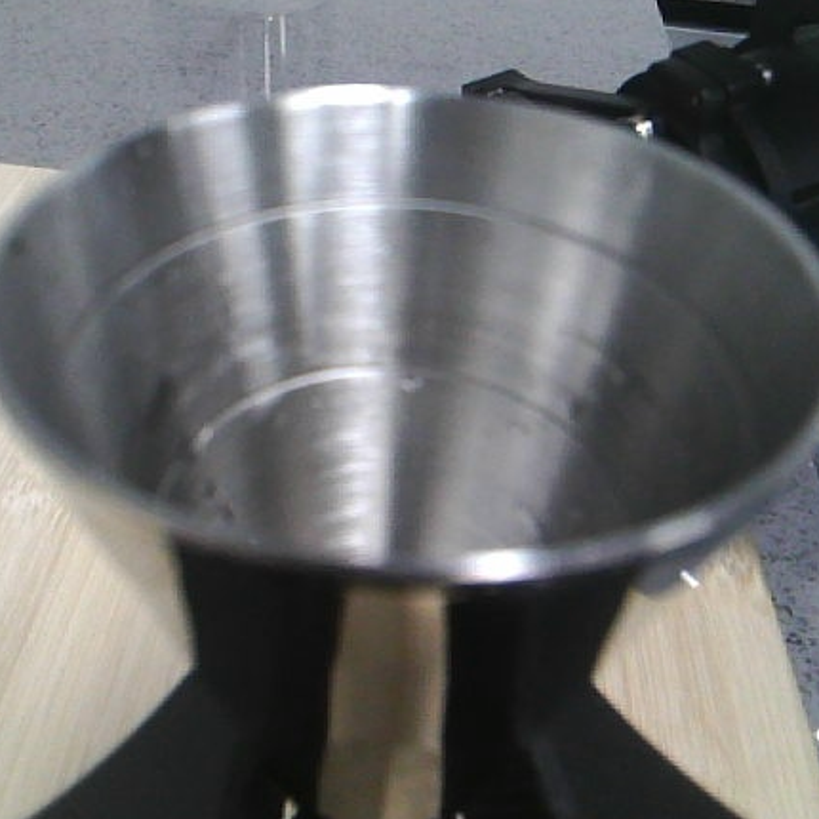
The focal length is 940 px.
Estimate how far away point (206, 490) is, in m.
0.118
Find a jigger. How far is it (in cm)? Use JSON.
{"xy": [391, 370], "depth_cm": 12.1}
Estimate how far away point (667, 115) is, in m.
0.228
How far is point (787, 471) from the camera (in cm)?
6.9
